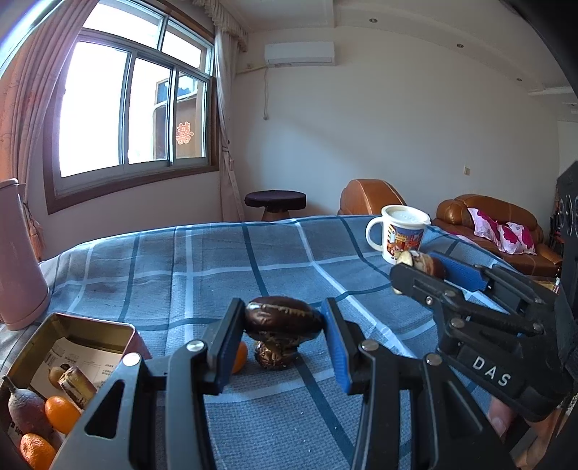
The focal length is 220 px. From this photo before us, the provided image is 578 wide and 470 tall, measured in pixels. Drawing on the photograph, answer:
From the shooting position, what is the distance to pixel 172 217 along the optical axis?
1.573 meters

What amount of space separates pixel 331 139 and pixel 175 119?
1.584m

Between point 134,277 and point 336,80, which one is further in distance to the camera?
point 336,80

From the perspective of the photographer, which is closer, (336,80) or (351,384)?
(351,384)

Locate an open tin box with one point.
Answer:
(72, 347)

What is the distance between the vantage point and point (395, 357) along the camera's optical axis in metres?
0.067

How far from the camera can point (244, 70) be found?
1.963 metres

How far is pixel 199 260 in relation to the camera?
338mm

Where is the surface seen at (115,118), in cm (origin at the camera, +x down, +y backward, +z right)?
(-82.2, -91.2, -106.2)

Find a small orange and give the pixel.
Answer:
[238, 358]

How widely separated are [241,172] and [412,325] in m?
2.521

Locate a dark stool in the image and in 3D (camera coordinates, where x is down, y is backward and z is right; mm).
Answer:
(275, 202), at (-415, -1997, -61)

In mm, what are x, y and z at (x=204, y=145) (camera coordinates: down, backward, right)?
(-1046, -1986, -799)

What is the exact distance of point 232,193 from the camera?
2.306 metres

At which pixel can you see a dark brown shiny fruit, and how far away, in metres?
[284,317], 0.098 metres

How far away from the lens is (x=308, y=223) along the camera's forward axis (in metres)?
0.430

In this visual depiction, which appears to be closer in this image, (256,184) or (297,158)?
(297,158)

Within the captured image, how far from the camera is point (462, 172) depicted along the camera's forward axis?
1.913 m

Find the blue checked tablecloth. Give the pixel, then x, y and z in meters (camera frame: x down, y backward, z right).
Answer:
(202, 260), at (0.021, -0.339, -0.129)

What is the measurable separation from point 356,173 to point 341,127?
21.42 inches

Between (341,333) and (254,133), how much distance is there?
2.586 meters

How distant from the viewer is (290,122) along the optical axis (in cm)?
216.5
